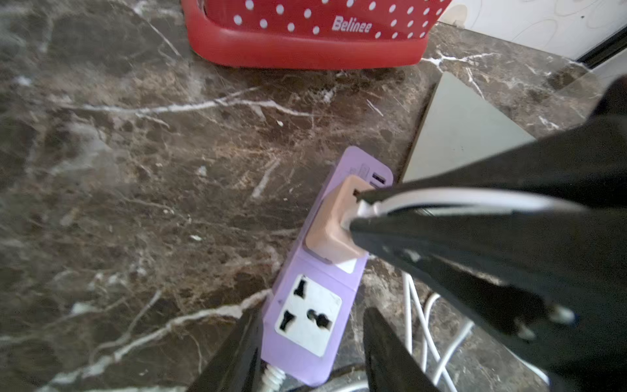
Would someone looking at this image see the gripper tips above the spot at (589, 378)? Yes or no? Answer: Yes
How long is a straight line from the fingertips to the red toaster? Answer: 21 centimetres
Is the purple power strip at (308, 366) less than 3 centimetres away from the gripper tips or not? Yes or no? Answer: No
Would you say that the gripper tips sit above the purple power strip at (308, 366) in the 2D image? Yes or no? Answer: Yes
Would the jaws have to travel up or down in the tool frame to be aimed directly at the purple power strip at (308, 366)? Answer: Down
